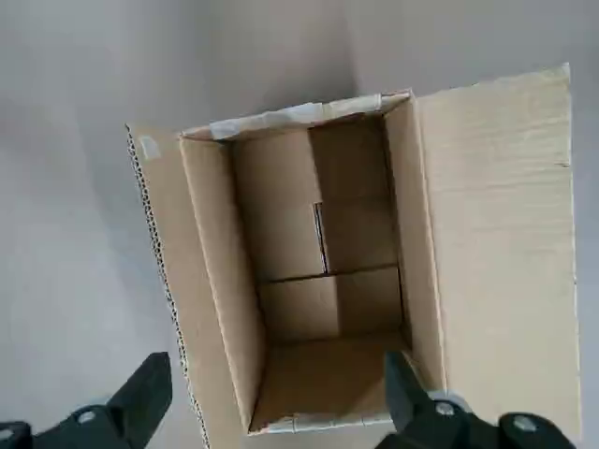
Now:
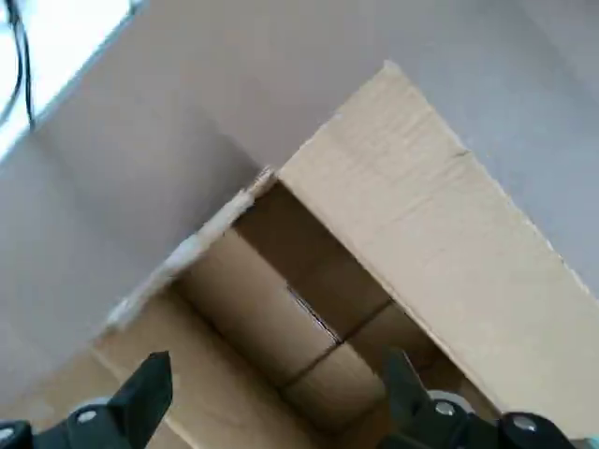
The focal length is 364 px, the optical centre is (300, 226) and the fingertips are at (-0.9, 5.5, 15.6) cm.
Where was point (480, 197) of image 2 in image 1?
[552, 206]
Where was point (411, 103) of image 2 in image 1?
[558, 106]
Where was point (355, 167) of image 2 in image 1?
[482, 129]
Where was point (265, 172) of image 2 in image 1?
[405, 92]
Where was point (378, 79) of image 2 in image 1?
[549, 73]
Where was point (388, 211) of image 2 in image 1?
[479, 178]
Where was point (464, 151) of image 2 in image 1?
[567, 164]
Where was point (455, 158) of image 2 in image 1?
[556, 166]
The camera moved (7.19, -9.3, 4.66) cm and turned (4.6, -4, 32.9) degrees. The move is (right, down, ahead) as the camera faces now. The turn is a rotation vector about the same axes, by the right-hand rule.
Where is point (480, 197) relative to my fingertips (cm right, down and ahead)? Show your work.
Same point in image 1: (552, 206)
Lens distortion: small
Without the rotation = (552, 206) rotated by (-4.6, 4, -32.9) degrees = (540, 88)
Disparity in y = 88 - 197 = -109 px
Pixels from centre = 88 - 226 = -138 px
Depth = (focal length * move down - pixels from centre * move ahead) / disparity = (364 * (-9.3) - (-138) * 4.66) / (-109) = (-3385.2 - (-643.08)) / (-109) = -2742.12 / (-109) = 25.2 cm
Right of the camera = (x - centre x) * depth / focal length = (480 - 300) * 25.2 / 364 = 12.5 cm
Down from the camera = (y - centre y) * depth / focal length = (197 - 226) * 25.2 / 364 = -2.0 cm
Offset = (right, down, depth) - fingertips = (12.5, -2.0, 25.2) - (-0.9, 5.5, 15.6) = (13.4, -7.5, 9.6) cm
Between the fingers? no
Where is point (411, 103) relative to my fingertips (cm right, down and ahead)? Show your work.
Same point in image 1: (558, 106)
Lens distortion: small
Without the rotation = (558, 106) rotated by (-4.6, 4, -32.9) degrees = (484, 4)
Disparity in y = 4 - 103 = -99 px
Pixels from centre = 4 - 226 = -222 px
Depth = (focal length * move down - pixels from centre * move ahead) / disparity = (364 * (-9.3) - (-222) * 4.66) / (-99) = (-3385.2 - (-1034.52)) / (-99) = -2350.68 / (-99) = 23.7 cm
Right of the camera = (x - centre x) * depth / focal length = (411 - 300) * 23.7 / 364 = 7.2 cm
Down from the camera = (y - centre y) * depth / focal length = (103 - 226) * 23.7 / 364 = -8.0 cm
Offset = (right, down, depth) - fingertips = (7.2, -8.0, 23.7) - (-0.9, 5.5, 15.6) = (8.1, -13.5, 8.1) cm
Between the fingers? no
